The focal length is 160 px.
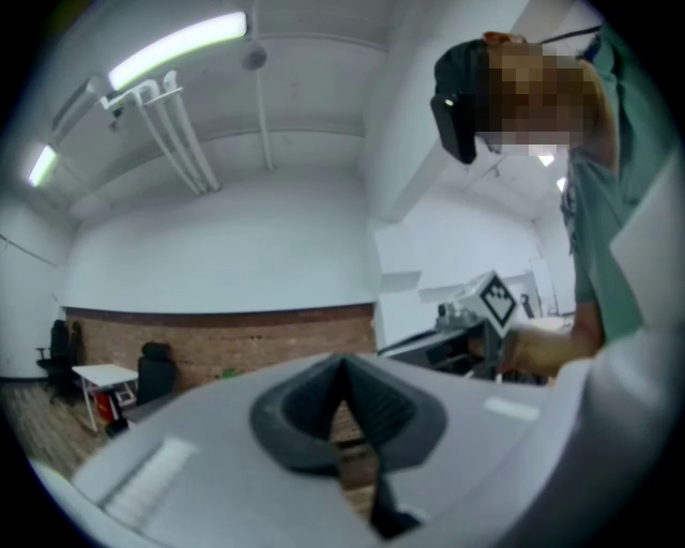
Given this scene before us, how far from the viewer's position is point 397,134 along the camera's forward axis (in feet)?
3.200

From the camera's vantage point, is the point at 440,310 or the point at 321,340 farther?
the point at 321,340

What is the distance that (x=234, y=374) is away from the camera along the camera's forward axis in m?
1.009

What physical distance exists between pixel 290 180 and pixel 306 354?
71.81 inches

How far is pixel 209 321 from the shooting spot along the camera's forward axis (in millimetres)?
1183

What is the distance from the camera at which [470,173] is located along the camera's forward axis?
1.968 metres

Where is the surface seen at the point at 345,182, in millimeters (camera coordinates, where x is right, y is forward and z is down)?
(11, 1790, -1095)

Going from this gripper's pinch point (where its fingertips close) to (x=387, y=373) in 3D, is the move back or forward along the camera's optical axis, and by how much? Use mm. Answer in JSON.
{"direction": "back", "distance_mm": 33}

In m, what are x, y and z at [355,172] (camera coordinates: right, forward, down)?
(0.149, 1.880, -1.296)

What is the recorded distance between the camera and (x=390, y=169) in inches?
46.85

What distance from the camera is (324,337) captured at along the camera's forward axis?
54.28 inches

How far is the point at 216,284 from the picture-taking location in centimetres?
117.9

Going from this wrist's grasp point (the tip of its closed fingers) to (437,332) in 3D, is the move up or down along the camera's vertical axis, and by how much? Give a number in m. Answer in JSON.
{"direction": "down", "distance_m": 0.028}

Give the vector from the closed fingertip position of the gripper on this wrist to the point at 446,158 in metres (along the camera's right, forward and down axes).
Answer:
(0.630, 0.675, -0.770)

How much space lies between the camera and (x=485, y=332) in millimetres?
140

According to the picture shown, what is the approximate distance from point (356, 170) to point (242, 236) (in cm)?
158.4

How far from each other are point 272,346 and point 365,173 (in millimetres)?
2014

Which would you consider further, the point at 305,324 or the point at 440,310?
the point at 305,324

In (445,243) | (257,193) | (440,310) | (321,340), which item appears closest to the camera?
(440,310)

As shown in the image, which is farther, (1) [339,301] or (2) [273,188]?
(2) [273,188]

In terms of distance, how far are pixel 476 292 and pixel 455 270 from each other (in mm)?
1990

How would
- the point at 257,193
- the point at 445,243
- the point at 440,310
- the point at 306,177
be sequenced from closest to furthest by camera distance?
the point at 440,310, the point at 257,193, the point at 306,177, the point at 445,243

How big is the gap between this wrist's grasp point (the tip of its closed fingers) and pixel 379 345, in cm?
144.6

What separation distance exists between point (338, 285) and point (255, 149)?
1722 millimetres

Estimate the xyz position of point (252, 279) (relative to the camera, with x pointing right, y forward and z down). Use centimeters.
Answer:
(-77.6, 126.0, 5.1)

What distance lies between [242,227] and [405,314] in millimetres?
1719

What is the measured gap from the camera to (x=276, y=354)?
124.5 centimetres
